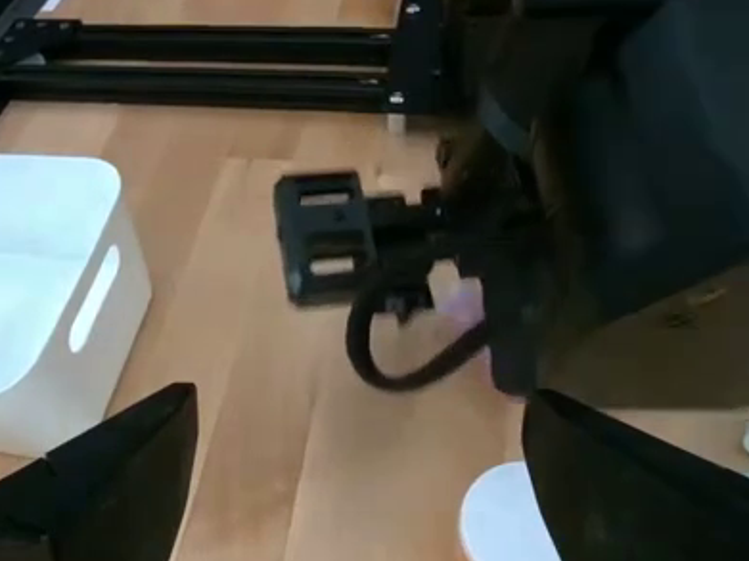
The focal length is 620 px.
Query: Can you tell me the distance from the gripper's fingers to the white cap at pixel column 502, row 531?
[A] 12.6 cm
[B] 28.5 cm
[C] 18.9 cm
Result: A
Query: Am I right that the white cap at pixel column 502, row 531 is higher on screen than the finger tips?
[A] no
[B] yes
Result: A
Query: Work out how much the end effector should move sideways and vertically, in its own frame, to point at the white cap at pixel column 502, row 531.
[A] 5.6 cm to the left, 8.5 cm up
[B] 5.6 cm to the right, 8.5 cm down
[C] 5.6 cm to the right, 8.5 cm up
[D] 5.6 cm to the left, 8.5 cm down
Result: B
